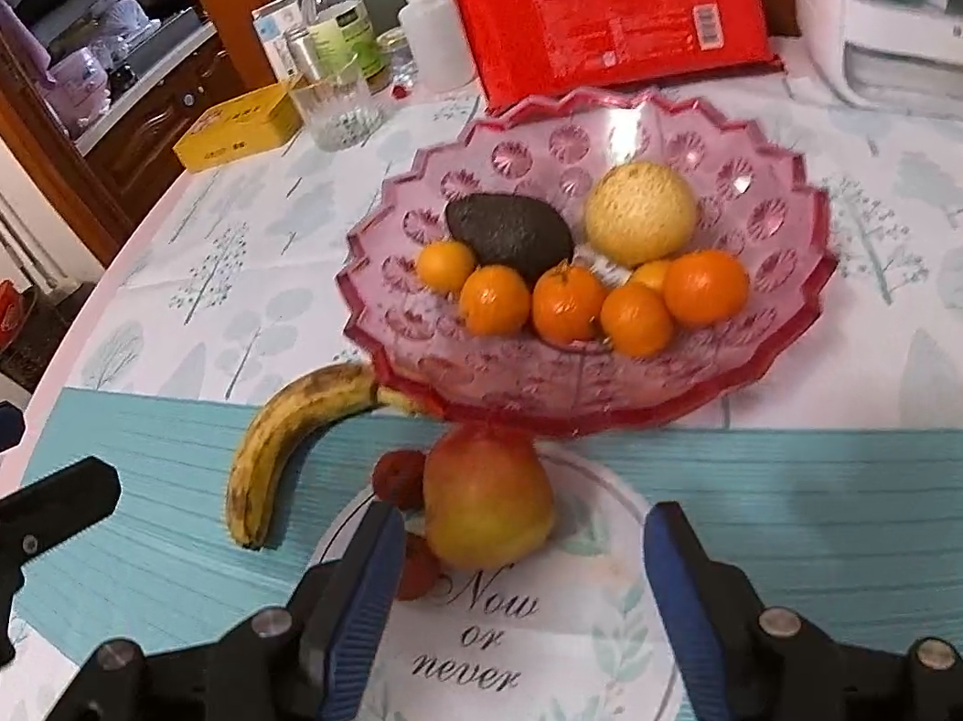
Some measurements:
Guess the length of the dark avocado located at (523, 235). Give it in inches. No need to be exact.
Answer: 3
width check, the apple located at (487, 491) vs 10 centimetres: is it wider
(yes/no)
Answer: no
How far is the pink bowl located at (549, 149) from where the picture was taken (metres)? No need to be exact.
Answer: 0.38
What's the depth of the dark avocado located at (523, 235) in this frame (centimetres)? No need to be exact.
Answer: 31
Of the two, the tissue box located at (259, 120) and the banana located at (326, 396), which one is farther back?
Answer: tissue box
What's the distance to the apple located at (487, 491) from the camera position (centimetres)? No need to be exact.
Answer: 22
